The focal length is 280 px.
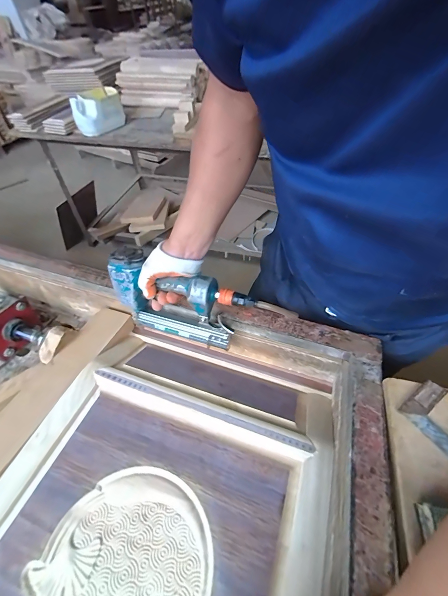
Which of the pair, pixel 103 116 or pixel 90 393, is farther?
pixel 103 116

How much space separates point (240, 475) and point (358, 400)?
0.198 metres

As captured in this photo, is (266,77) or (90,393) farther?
(90,393)

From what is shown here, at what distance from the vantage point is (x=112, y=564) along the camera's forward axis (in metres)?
0.320

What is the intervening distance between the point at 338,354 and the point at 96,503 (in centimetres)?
41.7

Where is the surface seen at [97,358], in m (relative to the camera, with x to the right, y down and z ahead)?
(-0.230, 0.110, 0.513)

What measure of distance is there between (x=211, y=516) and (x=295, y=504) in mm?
107

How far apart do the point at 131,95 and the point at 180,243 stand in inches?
56.28

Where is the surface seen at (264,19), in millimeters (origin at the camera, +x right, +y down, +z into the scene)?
(26, -179, 181)

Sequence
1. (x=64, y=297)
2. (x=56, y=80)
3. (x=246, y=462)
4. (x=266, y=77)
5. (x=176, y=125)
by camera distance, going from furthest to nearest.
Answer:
(x=56, y=80) → (x=176, y=125) → (x=64, y=297) → (x=246, y=462) → (x=266, y=77)

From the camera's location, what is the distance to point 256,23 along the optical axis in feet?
0.615

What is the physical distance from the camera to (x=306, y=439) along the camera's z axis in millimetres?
406

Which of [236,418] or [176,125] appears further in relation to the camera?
[176,125]

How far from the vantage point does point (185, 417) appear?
433 millimetres

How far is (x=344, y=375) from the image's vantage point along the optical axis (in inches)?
18.36

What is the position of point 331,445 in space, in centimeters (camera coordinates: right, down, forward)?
(15.4, 21.0, 40.3)

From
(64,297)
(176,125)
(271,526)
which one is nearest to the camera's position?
(271,526)

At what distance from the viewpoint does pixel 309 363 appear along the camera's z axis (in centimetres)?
51.0

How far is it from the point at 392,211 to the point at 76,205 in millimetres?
1854

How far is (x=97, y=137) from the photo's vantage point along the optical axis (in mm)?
1261

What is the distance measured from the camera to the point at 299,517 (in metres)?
0.346

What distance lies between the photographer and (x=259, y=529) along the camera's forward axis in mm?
338

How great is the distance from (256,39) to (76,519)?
1.703 feet
